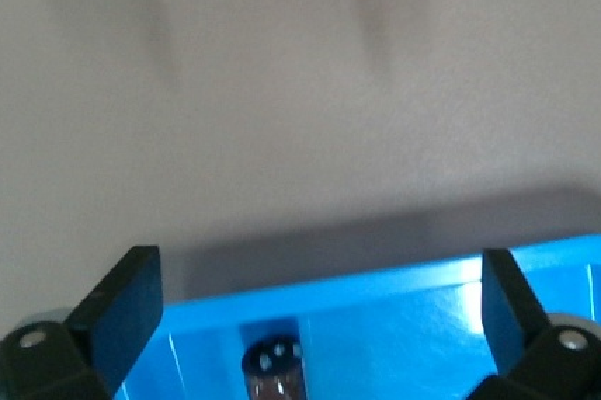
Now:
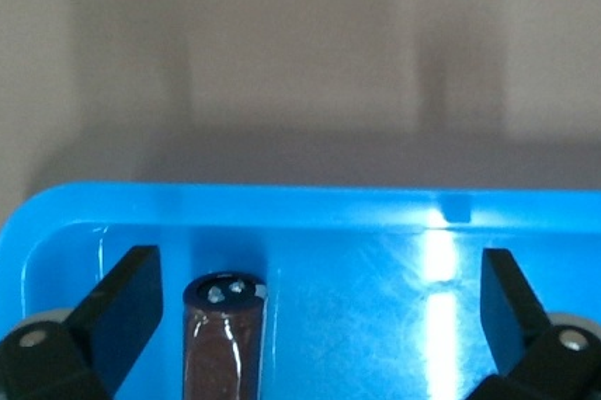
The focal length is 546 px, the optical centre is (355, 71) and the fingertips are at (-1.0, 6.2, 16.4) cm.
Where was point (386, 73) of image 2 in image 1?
[367, 170]
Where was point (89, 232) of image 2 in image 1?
[160, 342]
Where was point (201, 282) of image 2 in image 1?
[252, 352]
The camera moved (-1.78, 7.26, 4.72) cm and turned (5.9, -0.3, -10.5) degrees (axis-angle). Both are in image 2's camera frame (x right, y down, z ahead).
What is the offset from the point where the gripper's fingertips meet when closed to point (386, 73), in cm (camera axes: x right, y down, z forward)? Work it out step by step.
In image 1: (367, 170)
Lens distortion: small
Without the rotation = (367, 170) rotated by (-5.9, 0.3, 10.5) degrees = (346, 230)
Parallax in y = 230 - 73 = 157 px
Pixels from centre = 230 - 71 = 159 px
Depth = (focal length * move down - pixels from centre * move ahead) / parallax = (546 * 7.26 - 159 * 4.72) / 157 = (3963.96 - 750.48) / 157 = 3213.48 / 157 = 20.5 cm
Right of the camera = (x - centre x) * depth / focal length = (386 - 355) * 20.5 / 546 = 1.2 cm
Down from the camera = (y - centre y) * depth / focal length = (73 - 71) * 20.5 / 546 = 0.1 cm
Offset = (right, down, depth) - fingertips = (1.2, 0.1, 20.5) - (-1.0, 6.2, 16.4) = (2.2, -6.1, 4.1) cm
Is that point where the fingertips would close? no
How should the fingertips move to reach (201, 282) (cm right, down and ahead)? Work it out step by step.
In image 1: (252, 352)
Lens distortion: small
Without the rotation = (252, 352) rotated by (-5.9, 0.3, 10.5) degrees = (191, 401)
Parallax in y = 401 - 282 = 119 px
Pixels from centre = 401 - 71 = 330 px
Depth = (focal length * move down - pixels from centre * move ahead) / parallax = (546 * 7.26 - 330 * 4.72) / 119 = (3963.96 - 1557.6) / 119 = 2406.36 / 119 = 20.2 cm
Right of the camera = (x - centre x) * depth / focal length = (201 - 355) * 20.2 / 546 = -5.7 cm
Down from the camera = (y - centre y) * depth / focal length = (282 - 71) * 20.2 / 546 = 7.8 cm
Offset = (right, down, depth) - fingertips = (-5.7, 7.8, 20.2) - (-1.0, 6.2, 16.4) = (-4.7, 1.6, 3.8) cm
Is that point where the fingertips would close? no
